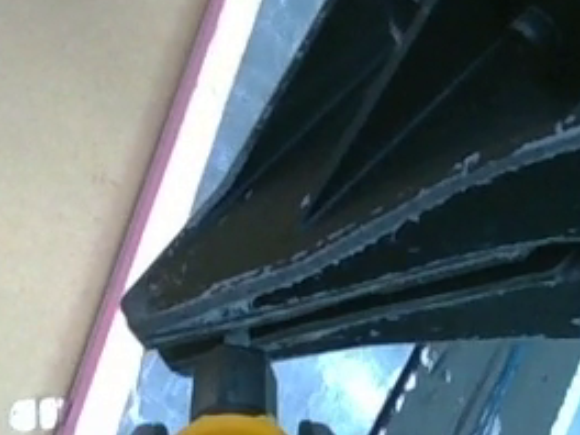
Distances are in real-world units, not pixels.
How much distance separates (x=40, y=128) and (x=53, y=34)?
0.03 metres

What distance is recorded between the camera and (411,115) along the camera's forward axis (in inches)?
5.88

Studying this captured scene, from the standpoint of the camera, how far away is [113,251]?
0.33m

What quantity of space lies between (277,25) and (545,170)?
298 mm

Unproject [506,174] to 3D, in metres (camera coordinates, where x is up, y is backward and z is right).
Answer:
(0.005, -0.119, 0.026)

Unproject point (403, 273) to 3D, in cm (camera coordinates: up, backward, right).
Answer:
(-0.8, -13.6, 1.6)

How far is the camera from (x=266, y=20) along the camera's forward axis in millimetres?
398

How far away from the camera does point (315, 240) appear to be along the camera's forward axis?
0.14m

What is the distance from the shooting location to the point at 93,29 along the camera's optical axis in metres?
0.33

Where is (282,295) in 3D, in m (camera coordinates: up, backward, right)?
(-0.012, -0.145, -0.001)

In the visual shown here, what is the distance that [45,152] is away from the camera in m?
0.31

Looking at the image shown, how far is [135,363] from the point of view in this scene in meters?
0.32

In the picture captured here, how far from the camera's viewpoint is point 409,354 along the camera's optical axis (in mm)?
447

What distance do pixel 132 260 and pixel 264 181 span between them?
16.9cm

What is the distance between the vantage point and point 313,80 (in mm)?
166
